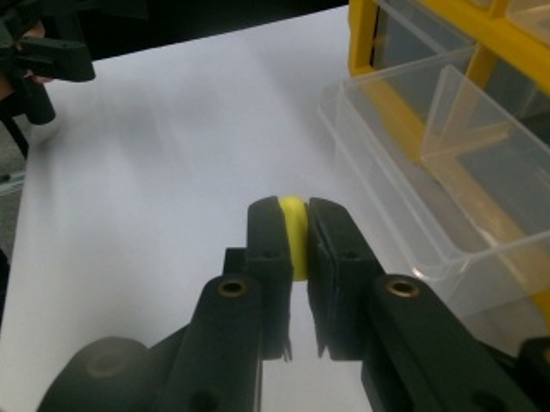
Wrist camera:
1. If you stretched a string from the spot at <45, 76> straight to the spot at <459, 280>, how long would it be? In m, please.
0.253 m or so.
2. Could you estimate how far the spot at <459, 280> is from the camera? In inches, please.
I'd say 6.0 in.
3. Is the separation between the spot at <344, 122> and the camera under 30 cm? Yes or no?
yes
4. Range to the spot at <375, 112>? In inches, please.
Depth: 8.9 in.
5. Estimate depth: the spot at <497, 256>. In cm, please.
It's 13.8 cm away.
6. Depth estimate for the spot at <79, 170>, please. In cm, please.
I'd estimate 31.5 cm.
